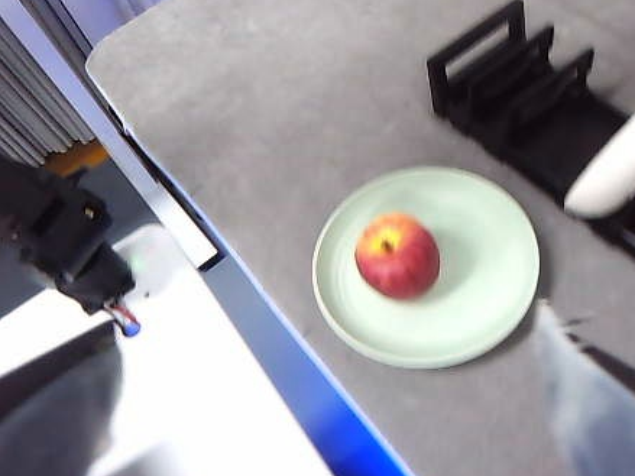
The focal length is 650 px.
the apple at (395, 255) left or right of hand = right
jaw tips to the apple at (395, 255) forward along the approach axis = 14.8 in
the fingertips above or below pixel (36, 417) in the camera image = above
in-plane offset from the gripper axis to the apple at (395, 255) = right: 2.0 in and down: 6.2 in
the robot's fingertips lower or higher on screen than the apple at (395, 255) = lower
